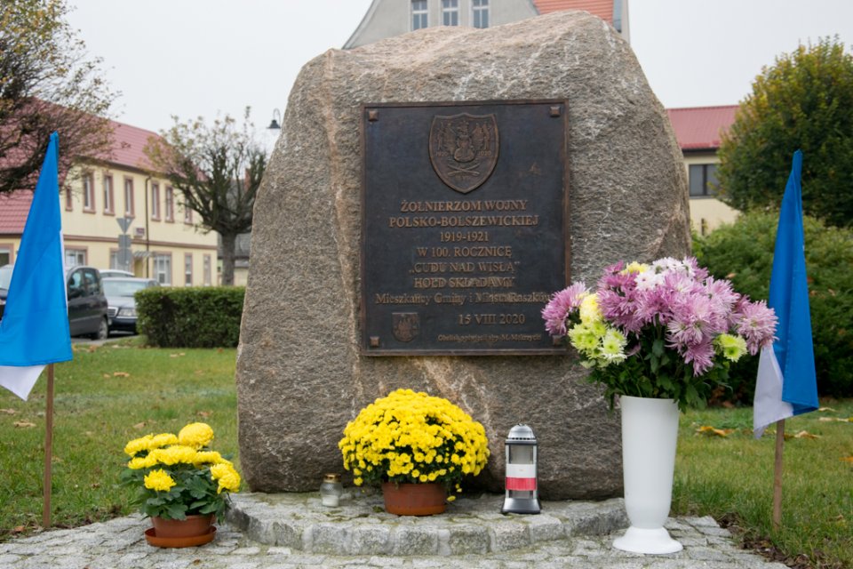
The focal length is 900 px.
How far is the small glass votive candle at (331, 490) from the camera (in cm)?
474.6
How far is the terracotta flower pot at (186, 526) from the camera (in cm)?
450.8
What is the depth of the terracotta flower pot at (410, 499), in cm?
457.0
